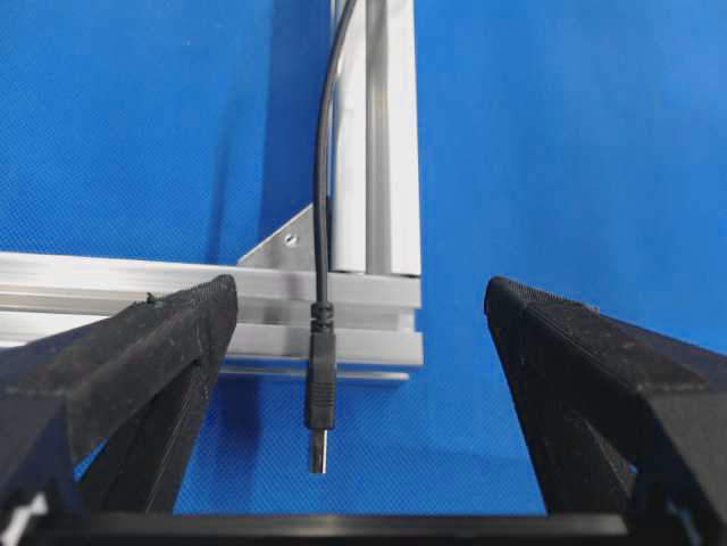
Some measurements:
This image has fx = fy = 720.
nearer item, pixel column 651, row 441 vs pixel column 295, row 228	Pixel column 651, row 441.
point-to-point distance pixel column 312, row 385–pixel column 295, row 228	5.9 centimeters.
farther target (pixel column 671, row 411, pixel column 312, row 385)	Pixel column 312, row 385.
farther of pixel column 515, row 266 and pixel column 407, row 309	Pixel column 515, row 266.
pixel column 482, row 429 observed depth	25.7 centimeters.
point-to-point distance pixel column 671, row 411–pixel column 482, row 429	18.0 centimeters.
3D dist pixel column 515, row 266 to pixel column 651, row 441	20.6 centimeters.
